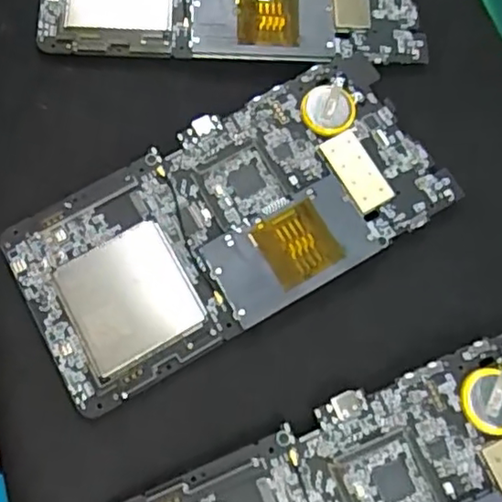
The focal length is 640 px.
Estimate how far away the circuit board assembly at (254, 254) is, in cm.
23.2
